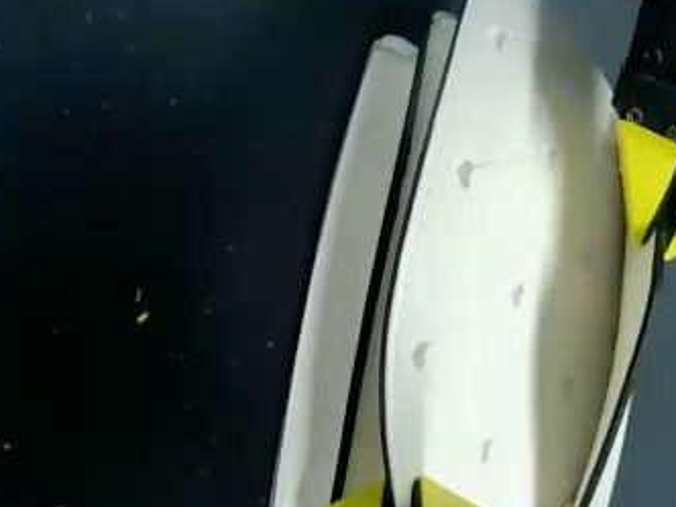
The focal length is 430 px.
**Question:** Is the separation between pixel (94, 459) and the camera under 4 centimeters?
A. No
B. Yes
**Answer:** A

